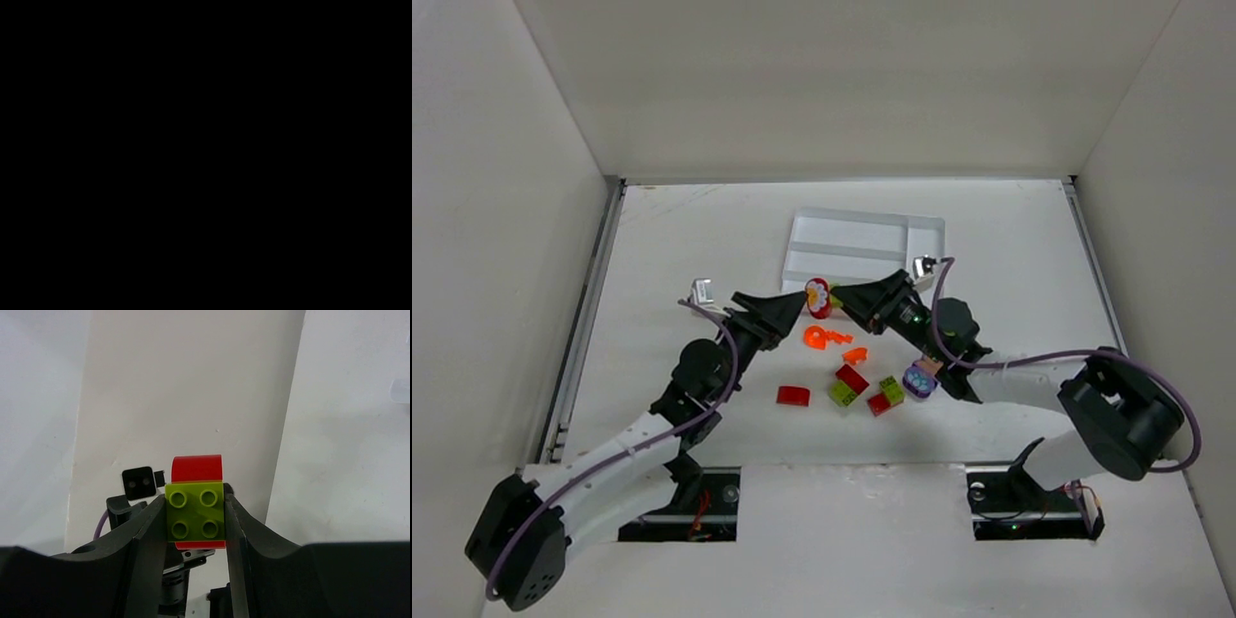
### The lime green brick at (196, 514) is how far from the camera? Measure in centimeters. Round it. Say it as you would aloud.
Fourteen centimetres.

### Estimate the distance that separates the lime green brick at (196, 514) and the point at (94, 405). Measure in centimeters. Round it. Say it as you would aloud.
Sixty-four centimetres.

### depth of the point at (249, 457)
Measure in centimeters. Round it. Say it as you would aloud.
Seventy-three centimetres.

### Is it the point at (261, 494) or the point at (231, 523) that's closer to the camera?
The point at (231, 523).

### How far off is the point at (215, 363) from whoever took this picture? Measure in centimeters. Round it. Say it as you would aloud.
Sixty-nine centimetres.

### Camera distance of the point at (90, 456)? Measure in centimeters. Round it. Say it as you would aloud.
Sixty-nine centimetres.

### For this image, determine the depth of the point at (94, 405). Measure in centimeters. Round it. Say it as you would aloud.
Sixty-eight centimetres.

